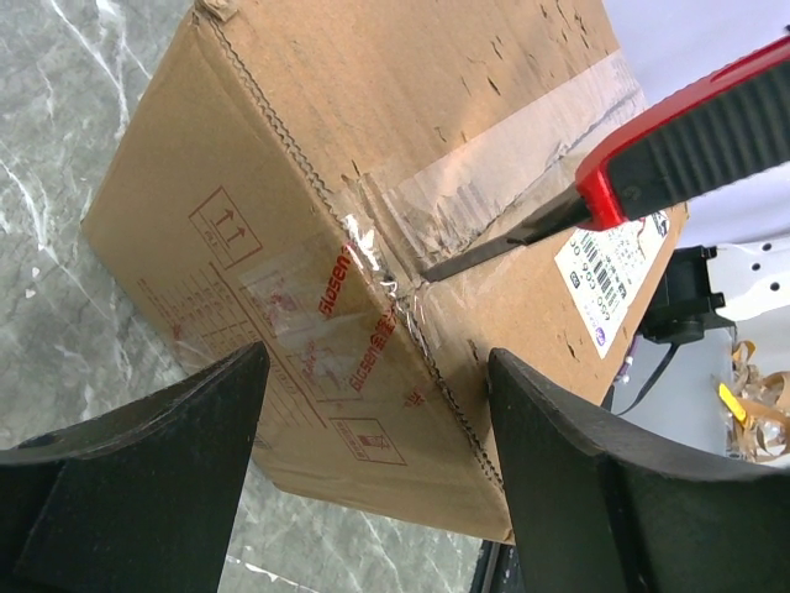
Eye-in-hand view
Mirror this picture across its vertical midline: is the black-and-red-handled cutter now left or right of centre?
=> left
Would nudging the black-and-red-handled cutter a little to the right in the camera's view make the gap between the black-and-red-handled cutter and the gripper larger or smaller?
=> larger
